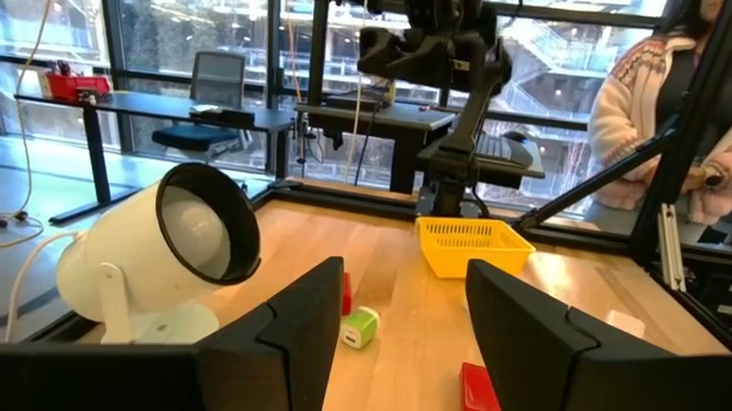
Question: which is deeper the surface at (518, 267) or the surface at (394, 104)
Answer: The surface at (394, 104).

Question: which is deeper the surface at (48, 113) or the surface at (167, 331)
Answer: The surface at (48, 113).

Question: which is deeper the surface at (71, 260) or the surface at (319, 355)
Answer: The surface at (71, 260).

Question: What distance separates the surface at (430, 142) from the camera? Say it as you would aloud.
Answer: One hundred eleven centimetres.

